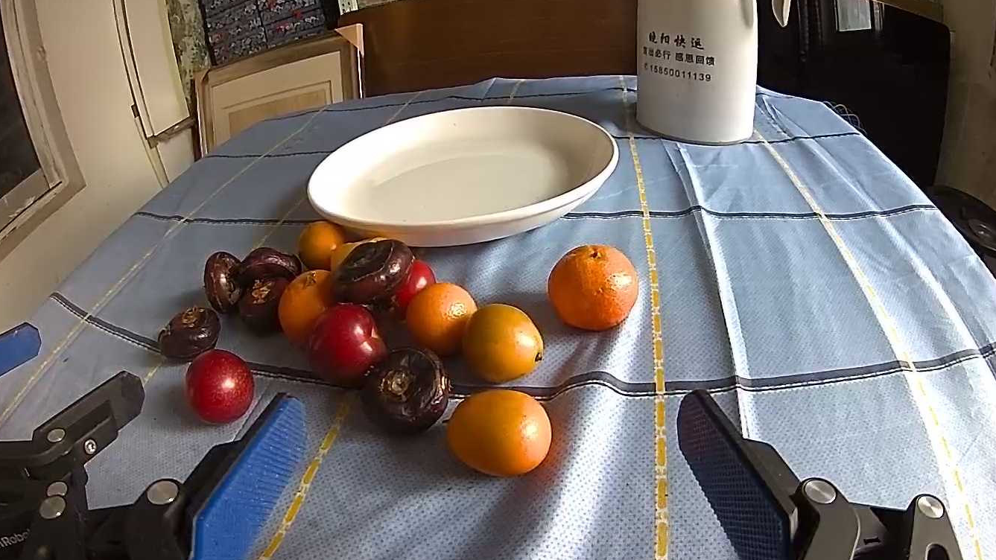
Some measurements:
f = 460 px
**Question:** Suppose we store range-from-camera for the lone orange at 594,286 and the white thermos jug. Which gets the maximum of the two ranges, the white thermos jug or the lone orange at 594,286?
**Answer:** the white thermos jug

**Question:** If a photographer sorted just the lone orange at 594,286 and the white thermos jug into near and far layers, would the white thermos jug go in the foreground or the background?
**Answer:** the background

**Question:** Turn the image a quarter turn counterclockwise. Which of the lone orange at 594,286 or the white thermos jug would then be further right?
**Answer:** the lone orange

